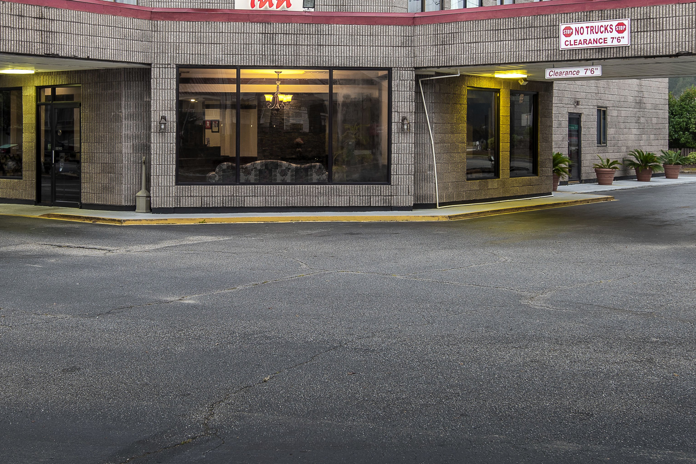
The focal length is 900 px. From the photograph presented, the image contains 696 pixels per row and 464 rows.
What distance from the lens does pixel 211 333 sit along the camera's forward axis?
874cm

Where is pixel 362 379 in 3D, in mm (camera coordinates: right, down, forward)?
(109, 1148, 7226)

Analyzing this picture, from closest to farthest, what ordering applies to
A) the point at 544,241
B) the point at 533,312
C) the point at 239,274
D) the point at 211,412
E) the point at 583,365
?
the point at 211,412 < the point at 583,365 < the point at 533,312 < the point at 239,274 < the point at 544,241

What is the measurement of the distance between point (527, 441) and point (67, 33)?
15.4 m

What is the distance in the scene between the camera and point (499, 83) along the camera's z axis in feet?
81.8

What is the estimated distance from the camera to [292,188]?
2131 cm

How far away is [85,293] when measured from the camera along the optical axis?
10852mm

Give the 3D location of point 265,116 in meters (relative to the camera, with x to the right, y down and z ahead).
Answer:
(-1.95, -2.74, 21.03)

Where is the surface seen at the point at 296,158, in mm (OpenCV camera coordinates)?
(-1235, -1768, 21298)

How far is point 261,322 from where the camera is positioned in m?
9.26

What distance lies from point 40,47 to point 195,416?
44.9 feet

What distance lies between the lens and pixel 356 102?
842 inches

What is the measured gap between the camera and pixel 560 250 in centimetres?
1536

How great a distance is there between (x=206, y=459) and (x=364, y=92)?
16720mm

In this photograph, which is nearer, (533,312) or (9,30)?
(533,312)

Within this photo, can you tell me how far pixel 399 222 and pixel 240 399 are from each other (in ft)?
43.8

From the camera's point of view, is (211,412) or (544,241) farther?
(544,241)

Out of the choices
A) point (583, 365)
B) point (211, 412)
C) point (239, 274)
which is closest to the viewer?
point (211, 412)

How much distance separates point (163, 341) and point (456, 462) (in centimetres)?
378

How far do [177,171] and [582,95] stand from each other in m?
19.0

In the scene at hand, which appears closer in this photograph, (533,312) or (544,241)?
(533,312)

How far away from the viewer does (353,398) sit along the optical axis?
22.0 feet

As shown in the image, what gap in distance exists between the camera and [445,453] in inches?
220
